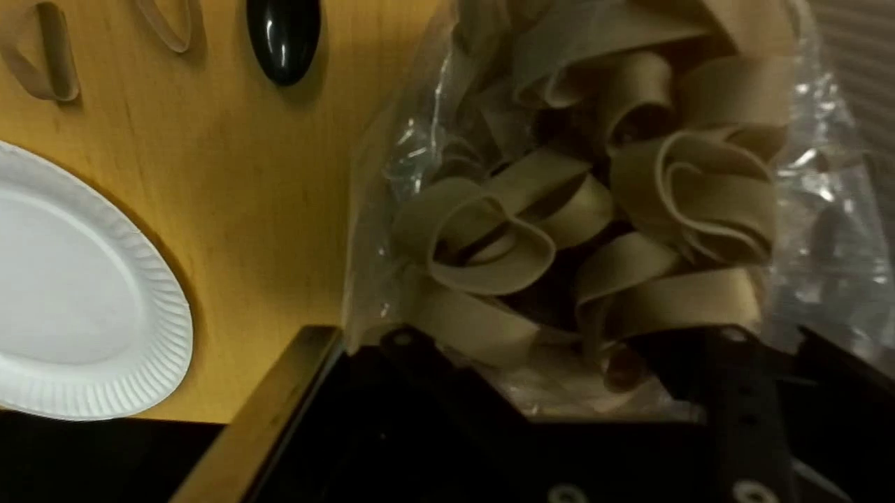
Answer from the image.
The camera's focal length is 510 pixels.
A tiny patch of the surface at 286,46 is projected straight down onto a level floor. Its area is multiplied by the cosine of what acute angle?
Approx. 9°.
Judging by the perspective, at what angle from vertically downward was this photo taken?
Approx. 31°.
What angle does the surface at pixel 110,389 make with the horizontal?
Approx. 15°.
